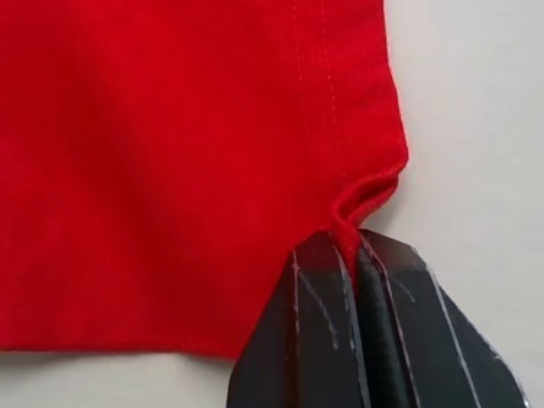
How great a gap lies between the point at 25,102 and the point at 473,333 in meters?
0.091

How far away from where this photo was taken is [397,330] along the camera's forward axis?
2.59 inches

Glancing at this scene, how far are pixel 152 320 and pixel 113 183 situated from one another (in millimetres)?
26

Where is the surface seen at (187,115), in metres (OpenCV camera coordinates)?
(-0.016, -0.017, 0.109)

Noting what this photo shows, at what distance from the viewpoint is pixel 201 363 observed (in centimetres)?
10.0

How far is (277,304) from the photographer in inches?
2.79

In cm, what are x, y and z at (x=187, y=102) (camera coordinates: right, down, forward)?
(-1.6, -2.0, 11.0)

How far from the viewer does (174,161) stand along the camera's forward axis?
0.339 ft

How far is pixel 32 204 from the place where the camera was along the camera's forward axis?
104 mm

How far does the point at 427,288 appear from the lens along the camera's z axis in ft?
0.233

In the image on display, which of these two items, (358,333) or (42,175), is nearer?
(358,333)

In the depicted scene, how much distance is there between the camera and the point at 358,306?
0.077 m

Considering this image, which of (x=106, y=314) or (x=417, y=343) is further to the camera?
(x=106, y=314)

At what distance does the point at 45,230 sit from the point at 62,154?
0.050 feet

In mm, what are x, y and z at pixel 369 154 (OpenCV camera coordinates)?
(18, -9, 103)

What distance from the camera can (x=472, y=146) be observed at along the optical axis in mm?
114

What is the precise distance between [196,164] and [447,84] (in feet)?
0.186

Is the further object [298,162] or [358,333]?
[298,162]

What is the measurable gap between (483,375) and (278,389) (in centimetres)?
2.2

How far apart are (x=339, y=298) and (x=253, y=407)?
0.017 meters

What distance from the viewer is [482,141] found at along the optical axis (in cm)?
11.4
